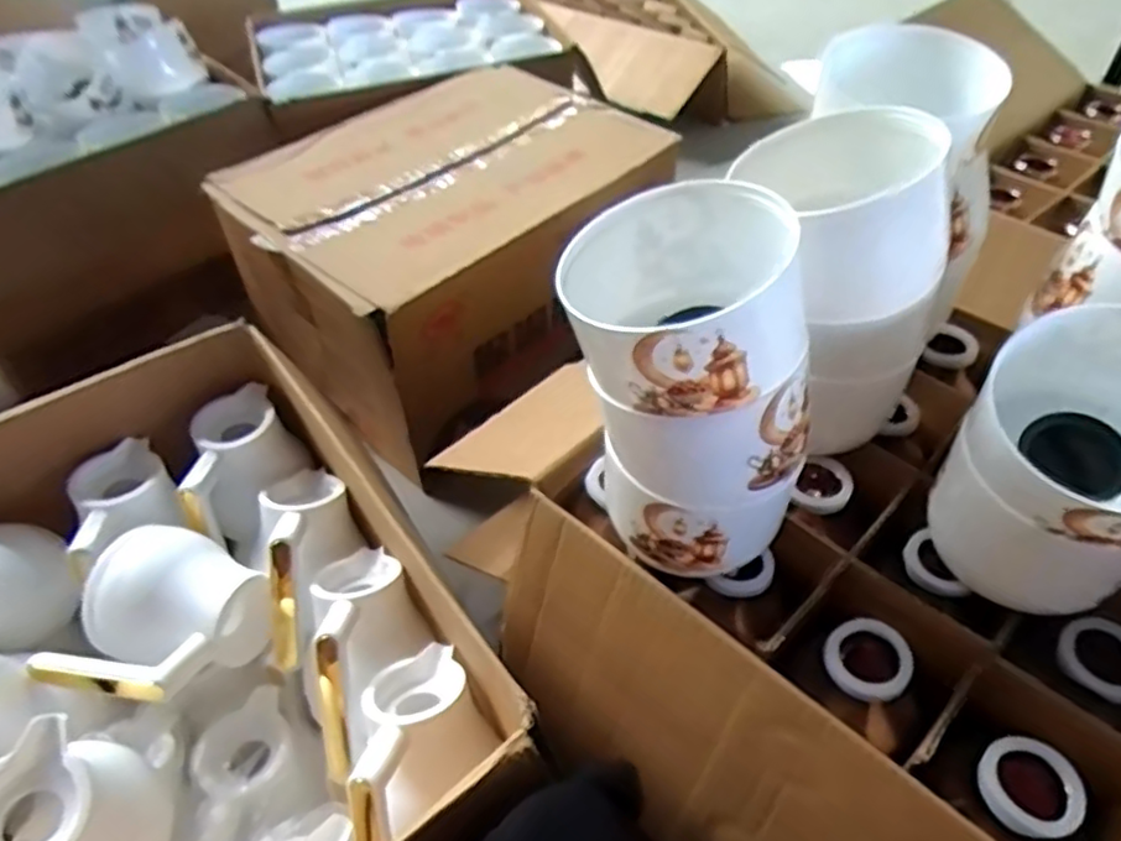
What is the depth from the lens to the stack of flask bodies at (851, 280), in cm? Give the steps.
Edges: (842, 110), (842, 453)
Actual size across the view ≈ 26.4 cm
Apparent size = 453 - 110 = 343 px
Focal length ≈ 750 px
Depth = focal length * actual size / apparent size = 750 * 26.4 / 343 = 57.7 cm
